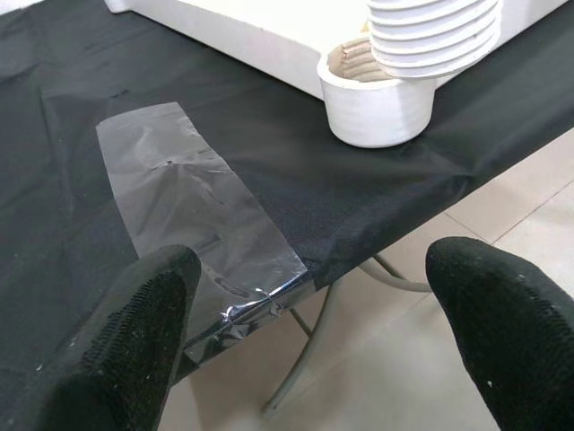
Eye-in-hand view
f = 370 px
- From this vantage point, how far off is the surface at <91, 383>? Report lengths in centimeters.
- 5.6 cm
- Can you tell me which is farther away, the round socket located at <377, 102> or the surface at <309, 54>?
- the surface at <309, 54>
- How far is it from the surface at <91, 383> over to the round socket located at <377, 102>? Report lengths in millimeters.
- 156 mm
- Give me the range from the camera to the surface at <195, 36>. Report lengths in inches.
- 13.3 in
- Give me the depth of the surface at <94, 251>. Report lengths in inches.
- 6.8 in
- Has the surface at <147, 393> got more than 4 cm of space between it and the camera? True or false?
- true
